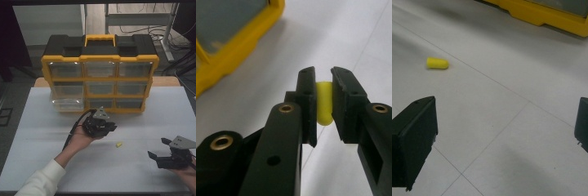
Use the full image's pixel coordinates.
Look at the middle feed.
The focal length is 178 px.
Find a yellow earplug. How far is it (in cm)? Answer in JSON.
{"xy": [324, 107], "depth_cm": 9.7}
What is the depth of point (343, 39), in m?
0.255
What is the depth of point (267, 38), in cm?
24.6
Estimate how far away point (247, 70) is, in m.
0.217
